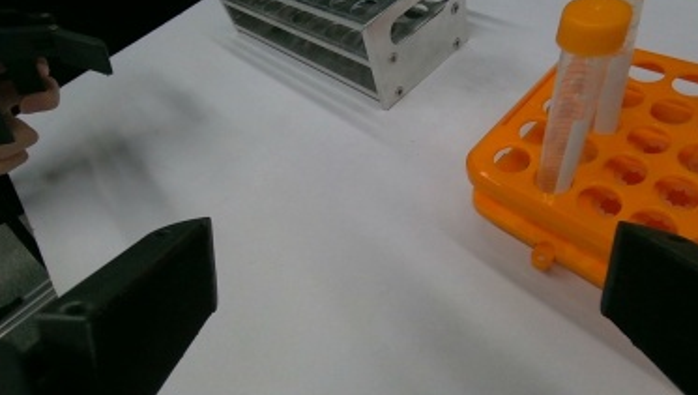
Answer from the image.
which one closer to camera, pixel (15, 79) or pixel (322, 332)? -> It's pixel (322, 332).
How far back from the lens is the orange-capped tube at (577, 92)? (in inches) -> Around 5.7 inches.
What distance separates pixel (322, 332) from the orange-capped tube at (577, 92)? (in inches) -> About 6.8 inches.
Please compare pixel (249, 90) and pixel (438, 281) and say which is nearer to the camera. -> I'd say pixel (438, 281).
